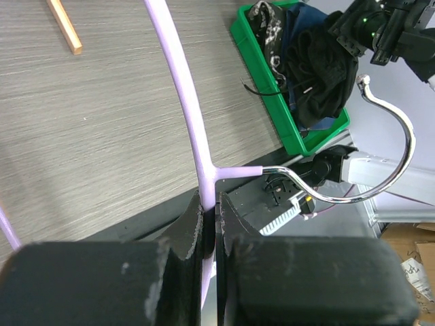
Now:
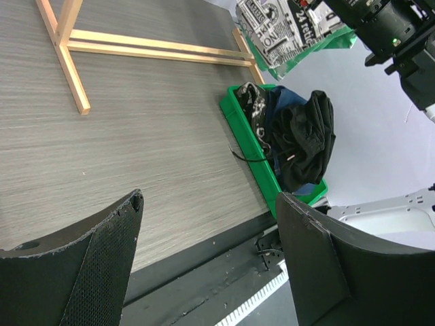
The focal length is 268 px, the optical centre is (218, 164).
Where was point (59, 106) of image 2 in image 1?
[49, 46]
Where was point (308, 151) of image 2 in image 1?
[328, 81]
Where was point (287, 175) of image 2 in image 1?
[303, 109]
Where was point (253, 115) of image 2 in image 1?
[267, 42]
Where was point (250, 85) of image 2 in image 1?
[263, 4]
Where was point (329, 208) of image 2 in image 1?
[345, 145]
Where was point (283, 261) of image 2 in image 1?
[294, 196]
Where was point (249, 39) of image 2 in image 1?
out of view
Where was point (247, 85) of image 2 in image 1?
[259, 4]
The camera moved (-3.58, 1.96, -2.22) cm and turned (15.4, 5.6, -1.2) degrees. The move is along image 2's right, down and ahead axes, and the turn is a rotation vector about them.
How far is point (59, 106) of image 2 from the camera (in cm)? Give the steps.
In image 1: (49, 46)
Lens distortion: small
Without the rotation = (49, 46) rotated by (-15.4, -5.6, 1.2) degrees = (27, 116)
Parallax in x = 27 - 59 = -32 px
Pixels from centre = 27 - 218 = -191 px
Depth = (focal length * move right - pixels from centre * move ahead) / parallax = (268 * (-3.58) - (-191) * (-2.22)) / (-32) = (-959.44 - 424.02) / (-32) = -1383.46 / (-32) = 43.2 cm
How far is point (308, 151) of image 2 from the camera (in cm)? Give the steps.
In image 1: (328, 81)
Lens distortion: small
Without the rotation = (328, 81) rotated by (-15.4, -5.6, 1.2) degrees = (295, 159)
Parallax in x = 295 - 308 = -13 px
Pixels from centre = 295 - 218 = 77 px
Depth = (focal length * move right - pixels from centre * move ahead) / parallax = (268 * (-3.58) - 77 * (-2.22)) / (-13) = (-959.44 - (-170.94)) / (-13) = -788.5 / (-13) = 60.7 cm
